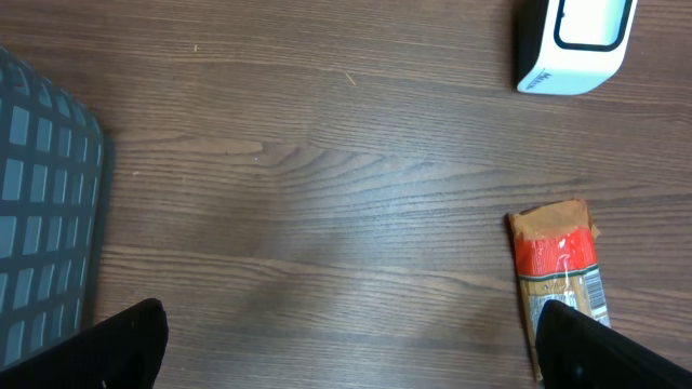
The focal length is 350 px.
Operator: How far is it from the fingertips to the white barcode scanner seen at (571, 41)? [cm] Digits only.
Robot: 38.5
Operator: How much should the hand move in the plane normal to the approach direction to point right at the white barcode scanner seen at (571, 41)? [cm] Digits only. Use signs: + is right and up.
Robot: 22.3, 5.8
